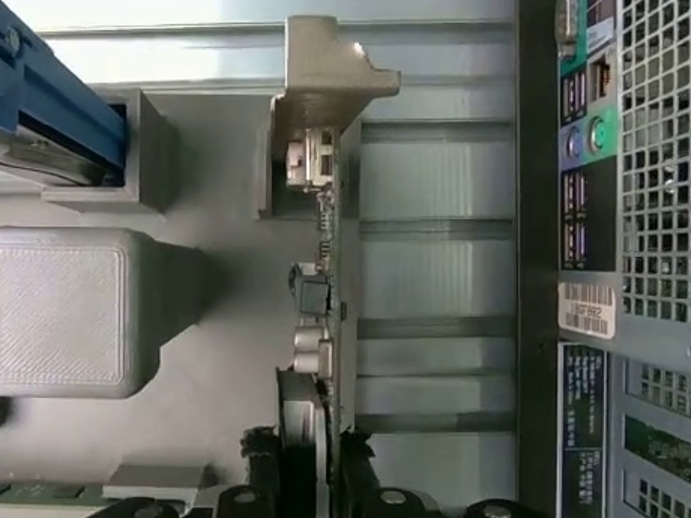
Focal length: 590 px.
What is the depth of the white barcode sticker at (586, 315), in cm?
20.0
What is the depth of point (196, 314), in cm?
22.4
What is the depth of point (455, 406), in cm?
23.8
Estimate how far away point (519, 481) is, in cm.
22.6
